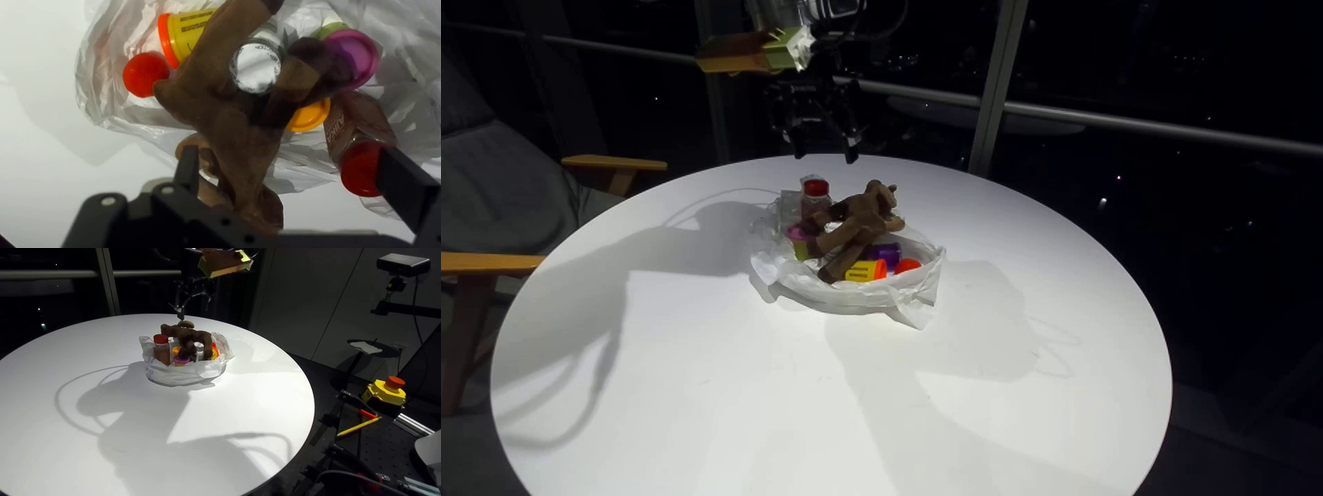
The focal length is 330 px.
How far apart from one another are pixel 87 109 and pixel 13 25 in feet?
0.473

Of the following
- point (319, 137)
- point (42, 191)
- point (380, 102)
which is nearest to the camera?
point (380, 102)

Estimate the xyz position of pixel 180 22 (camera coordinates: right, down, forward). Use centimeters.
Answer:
(-3.5, -8.8, 28.5)

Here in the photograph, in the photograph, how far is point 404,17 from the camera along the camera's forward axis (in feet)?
0.837

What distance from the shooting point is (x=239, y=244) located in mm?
84

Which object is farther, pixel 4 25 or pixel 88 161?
pixel 88 161

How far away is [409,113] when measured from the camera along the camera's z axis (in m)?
0.280

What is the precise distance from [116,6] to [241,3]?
128 millimetres

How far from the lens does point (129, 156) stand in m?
0.427

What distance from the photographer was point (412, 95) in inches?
11.16

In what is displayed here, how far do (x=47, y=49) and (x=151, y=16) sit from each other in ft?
0.468

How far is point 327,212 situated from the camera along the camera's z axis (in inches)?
16.42

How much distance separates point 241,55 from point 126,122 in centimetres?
14.3

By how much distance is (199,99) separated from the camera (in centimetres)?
22.2

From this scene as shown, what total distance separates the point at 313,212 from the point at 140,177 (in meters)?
0.228

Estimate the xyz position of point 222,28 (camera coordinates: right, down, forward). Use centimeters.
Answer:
(0.1, -6.0, 20.9)

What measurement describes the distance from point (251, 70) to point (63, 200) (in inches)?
15.08

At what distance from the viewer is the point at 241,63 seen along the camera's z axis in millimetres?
244

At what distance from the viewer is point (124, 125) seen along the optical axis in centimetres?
32.3

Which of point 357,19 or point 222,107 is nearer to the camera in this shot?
point 222,107

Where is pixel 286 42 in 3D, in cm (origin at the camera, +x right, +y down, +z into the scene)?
(5.7, -7.2, 28.6)

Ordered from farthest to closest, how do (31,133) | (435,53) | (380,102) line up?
(31,133) → (380,102) → (435,53)

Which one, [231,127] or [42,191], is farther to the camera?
[42,191]
